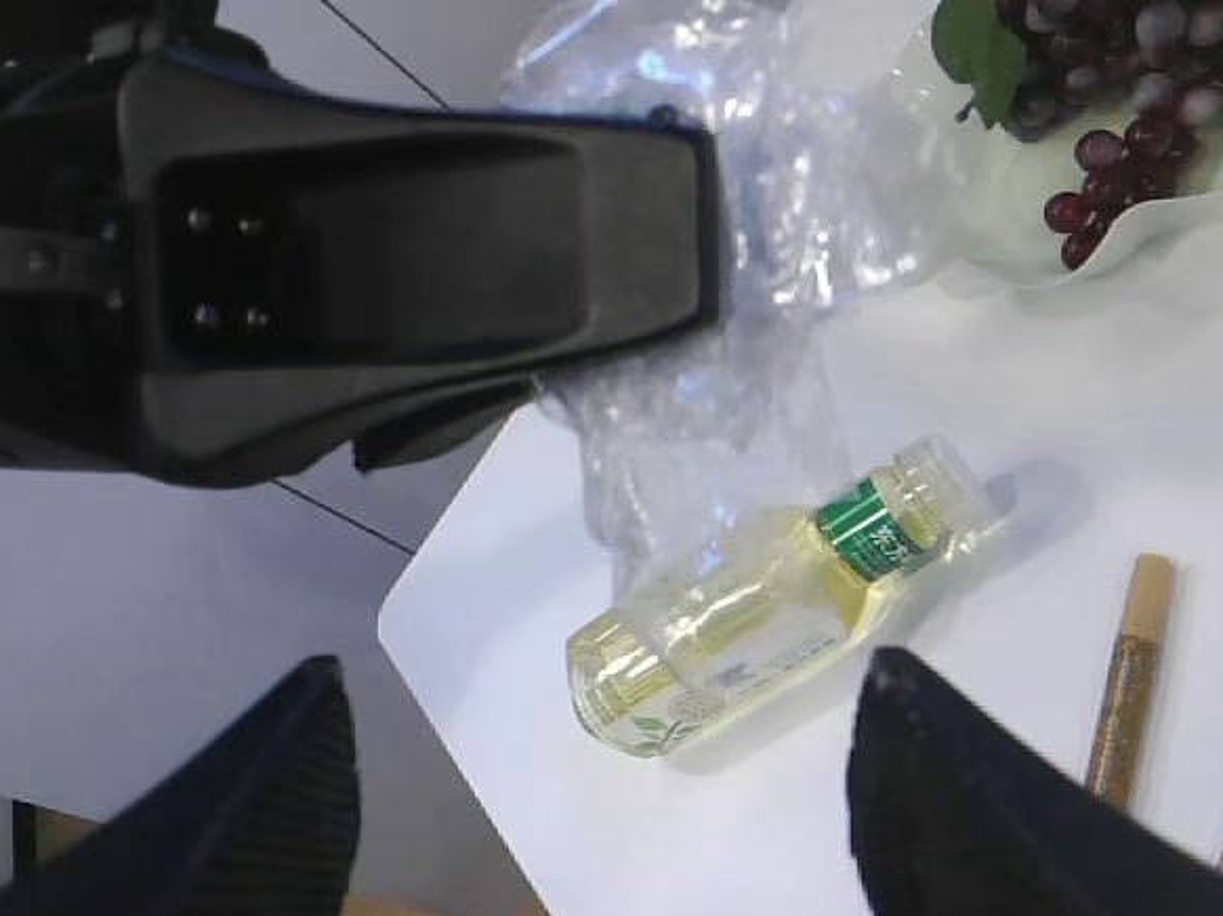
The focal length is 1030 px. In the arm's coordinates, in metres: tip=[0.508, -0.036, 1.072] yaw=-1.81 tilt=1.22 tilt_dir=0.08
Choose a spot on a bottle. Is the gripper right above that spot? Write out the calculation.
Bottle: pixel (770, 633)
Going straight down, the gripper lands: below the image
Gap right in the image ~ -0.125 m
Gap up in the image ~ 0.164 m
Image right, in the arm's axes = (cos(yaw), sin(yaw)) = (cos(-1.81), sin(-1.81)) = (-0.237, -0.972)
Image up, in the arm's axes = (-sin(yaw), cos(yaw)) = (0.972, -0.237)
Move = gap right * image right + gap up * image up = -0.125 * (-0.237, -0.972) + 0.164 * (0.972, -0.237) = (0.189, 0.083) m
Goal = tip + move = (0.508, -0.036) + (0.189, 0.083) = (0.697, 0.047) m
Length of the move = sqrt(0.189**2 + 0.083**2) = 0.206 m
Lined up (within 0.02 m)? 0.206 >= 0.02, so no
